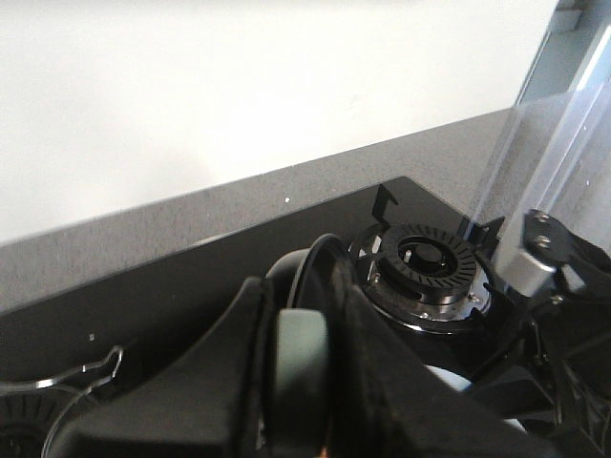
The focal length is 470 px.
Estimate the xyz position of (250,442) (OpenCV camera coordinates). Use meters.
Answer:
(-0.008, 0.035, 0.071)

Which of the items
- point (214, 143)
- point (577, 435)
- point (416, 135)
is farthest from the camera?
point (416, 135)

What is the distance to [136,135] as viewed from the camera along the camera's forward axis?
0.539 metres

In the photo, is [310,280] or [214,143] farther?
[214,143]

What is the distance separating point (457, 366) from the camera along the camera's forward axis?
45.8 cm

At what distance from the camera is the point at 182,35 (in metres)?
0.503

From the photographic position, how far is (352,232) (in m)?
0.618

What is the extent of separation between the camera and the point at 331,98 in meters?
0.702

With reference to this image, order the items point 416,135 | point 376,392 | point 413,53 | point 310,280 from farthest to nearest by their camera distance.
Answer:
point 416,135, point 413,53, point 310,280, point 376,392

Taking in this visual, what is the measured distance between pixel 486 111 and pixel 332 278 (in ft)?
3.278

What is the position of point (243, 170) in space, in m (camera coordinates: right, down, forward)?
(-0.091, -0.054, 0.679)

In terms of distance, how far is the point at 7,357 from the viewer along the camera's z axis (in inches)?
15.82

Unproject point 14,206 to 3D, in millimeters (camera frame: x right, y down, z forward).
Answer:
(-308, -1, 499)

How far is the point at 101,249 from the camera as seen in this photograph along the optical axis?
531 millimetres

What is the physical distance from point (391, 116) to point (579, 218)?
0.337 metres

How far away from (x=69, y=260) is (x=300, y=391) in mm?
491

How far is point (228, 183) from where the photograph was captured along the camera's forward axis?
0.674 meters

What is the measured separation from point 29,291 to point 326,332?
0.469 metres

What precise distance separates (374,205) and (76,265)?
388mm

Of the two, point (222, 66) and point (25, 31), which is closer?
point (25, 31)

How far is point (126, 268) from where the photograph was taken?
1.683ft

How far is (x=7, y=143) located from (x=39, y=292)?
14.9 centimetres

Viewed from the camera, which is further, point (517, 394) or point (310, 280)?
point (517, 394)
